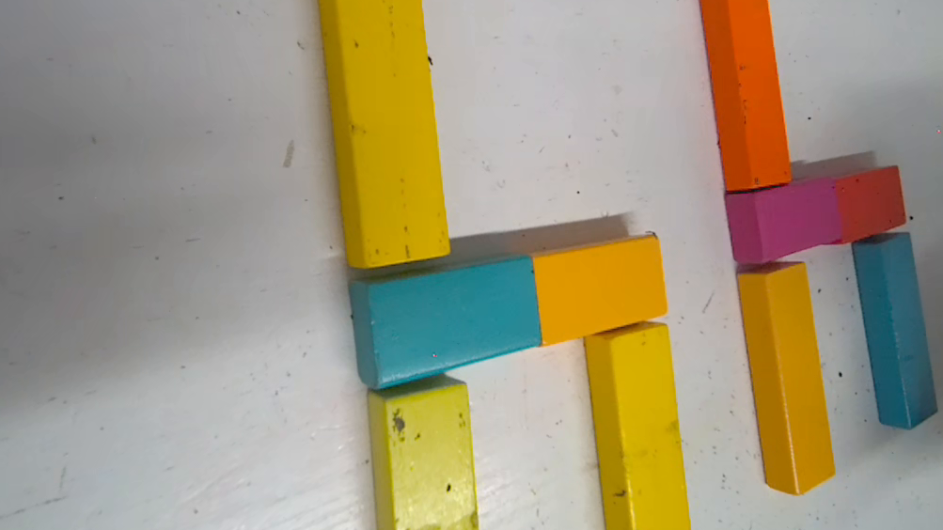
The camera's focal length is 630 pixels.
How long is the teal rectangular block at pixel (435,319) physically in m?
0.061
Depth estimate for the teal rectangular block at pixel (435,319), please. In m, please.
0.193
How far is the long yellow plank at pixel (629,354) located from the yellow block at pixel (379,69) in m?
0.130
How wide must the gripper open to fit around the teal rectangular block at pixel (435,319) in m?
0.029
